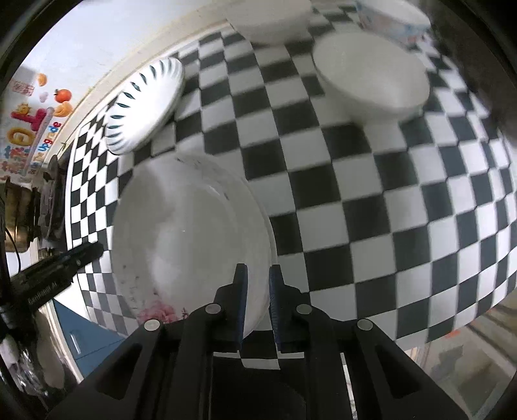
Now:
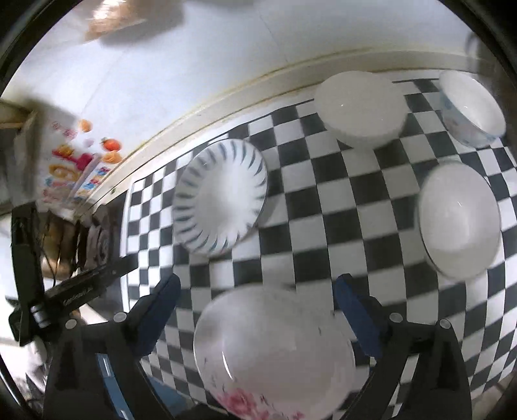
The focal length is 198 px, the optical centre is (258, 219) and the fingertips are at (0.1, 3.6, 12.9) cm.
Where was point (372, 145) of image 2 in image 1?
[280, 37]
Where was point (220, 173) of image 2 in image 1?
[149, 89]
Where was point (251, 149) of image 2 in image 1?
[175, 61]
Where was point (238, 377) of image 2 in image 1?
[159, 290]
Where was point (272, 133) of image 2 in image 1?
[197, 51]
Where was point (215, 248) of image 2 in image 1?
[136, 142]
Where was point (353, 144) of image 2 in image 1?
[260, 37]
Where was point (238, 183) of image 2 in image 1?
[163, 90]
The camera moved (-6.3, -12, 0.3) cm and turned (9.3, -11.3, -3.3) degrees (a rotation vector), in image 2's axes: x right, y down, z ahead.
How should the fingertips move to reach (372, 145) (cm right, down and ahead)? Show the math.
Match in image 1: (280, 37)
Lens distortion: too large to triangulate
Depth by eye ≈ 19.9 cm
Right of the camera ≈ 13.7 cm
Down from the camera ≈ -8.9 cm
From the fingertips = (right, down, depth) - fingertips = (13.7, -8.9, 19.9) - (0.1, 3.6, 12.9) = (13.6, -12.5, 7.0) cm
Would the fingertips close on that exact spot? no
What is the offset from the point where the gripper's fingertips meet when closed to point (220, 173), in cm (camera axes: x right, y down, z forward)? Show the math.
Match in image 1: (149, 89)
Lens distortion: too large to triangulate
Depth by eye ≈ 32.8 cm
Right of the camera ≈ -6.5 cm
Down from the camera ≈ -7.7 cm
From the fingertips = (right, down, depth) - fingertips = (-6.5, -7.7, 32.8) - (0.1, 3.6, 12.9) = (-6.6, -11.3, 19.9) cm
Would the fingertips close on that exact spot? no
